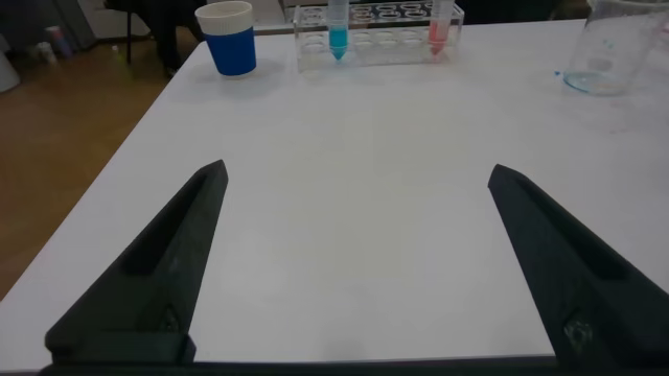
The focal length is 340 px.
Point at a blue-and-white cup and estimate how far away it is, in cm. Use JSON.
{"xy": [237, 48], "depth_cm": 46.9}
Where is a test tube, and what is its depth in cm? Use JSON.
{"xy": [440, 36], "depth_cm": 49.0}
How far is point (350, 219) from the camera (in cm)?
29.2
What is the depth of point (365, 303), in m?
0.234
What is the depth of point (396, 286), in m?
0.243
